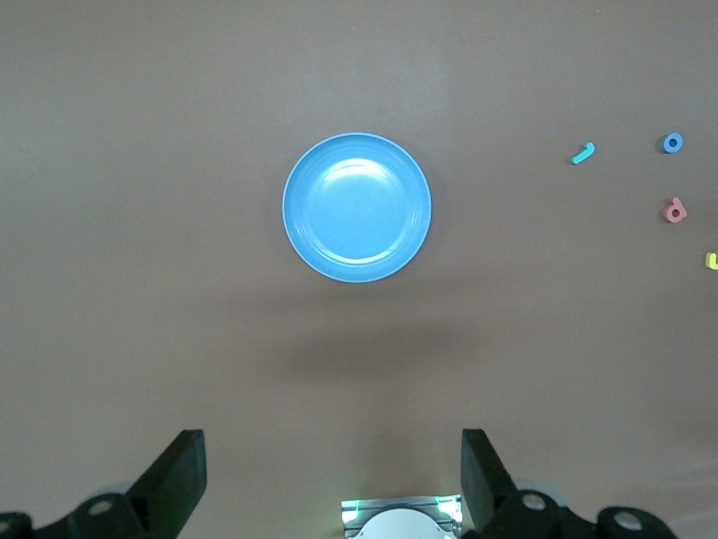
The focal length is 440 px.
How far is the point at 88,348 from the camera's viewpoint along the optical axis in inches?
25.42

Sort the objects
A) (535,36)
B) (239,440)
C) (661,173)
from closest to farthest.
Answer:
1. (535,36)
2. (661,173)
3. (239,440)

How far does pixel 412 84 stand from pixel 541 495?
55.1 cm

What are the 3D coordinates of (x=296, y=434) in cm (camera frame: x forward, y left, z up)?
(67.6, 10.2, -24.9)

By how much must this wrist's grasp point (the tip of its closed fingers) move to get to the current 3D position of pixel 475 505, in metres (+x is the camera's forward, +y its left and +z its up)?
(-0.036, -0.044, -0.006)

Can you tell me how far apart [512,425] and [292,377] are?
348 millimetres

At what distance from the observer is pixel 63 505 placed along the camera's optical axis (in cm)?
70.5

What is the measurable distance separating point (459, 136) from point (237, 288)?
373mm

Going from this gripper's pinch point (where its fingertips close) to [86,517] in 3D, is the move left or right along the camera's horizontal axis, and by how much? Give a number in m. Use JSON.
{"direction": "left", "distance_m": 0.054}

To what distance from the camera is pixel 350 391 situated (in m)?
0.660

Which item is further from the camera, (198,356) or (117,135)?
(198,356)

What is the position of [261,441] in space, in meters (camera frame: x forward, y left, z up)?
(0.679, 0.158, -0.262)

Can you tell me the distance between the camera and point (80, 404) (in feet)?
2.183

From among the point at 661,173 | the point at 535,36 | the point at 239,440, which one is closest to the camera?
the point at 535,36

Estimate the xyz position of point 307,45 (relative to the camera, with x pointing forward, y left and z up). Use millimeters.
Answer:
(555, 70, 294)

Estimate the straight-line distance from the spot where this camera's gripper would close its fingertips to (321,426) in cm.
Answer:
54.0

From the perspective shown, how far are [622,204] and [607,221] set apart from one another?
1.16 inches

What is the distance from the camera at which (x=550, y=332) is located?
64.0 centimetres

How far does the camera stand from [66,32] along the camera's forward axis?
1.808 feet

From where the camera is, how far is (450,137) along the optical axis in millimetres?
580

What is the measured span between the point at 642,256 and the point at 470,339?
270mm

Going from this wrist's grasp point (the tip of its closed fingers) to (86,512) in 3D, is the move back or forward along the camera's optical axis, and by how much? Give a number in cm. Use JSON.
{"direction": "back", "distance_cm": 6.3}

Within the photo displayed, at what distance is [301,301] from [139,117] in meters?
0.328

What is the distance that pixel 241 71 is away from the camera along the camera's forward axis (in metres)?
0.562

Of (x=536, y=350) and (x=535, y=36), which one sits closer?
(x=535, y=36)

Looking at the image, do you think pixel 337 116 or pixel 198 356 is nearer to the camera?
pixel 337 116

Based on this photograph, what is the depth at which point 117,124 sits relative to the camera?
57.6cm
